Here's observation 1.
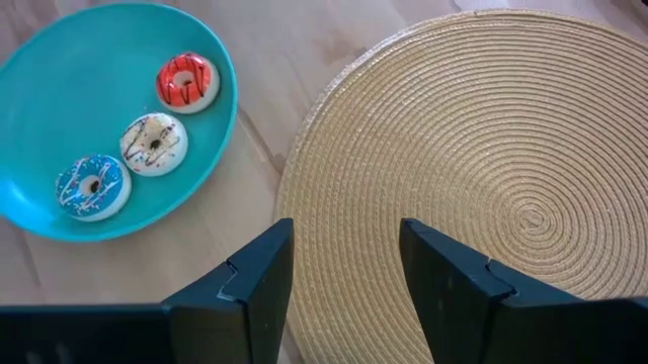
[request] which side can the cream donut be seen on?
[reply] left
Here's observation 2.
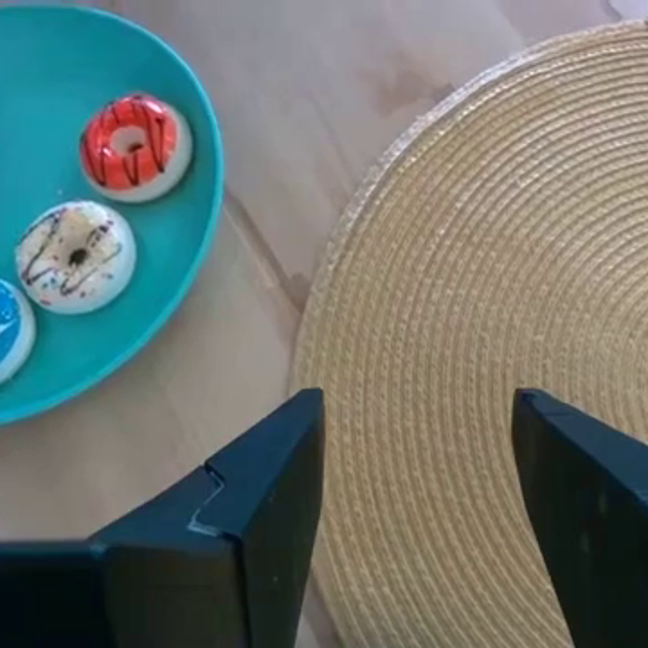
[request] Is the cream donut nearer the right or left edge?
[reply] left
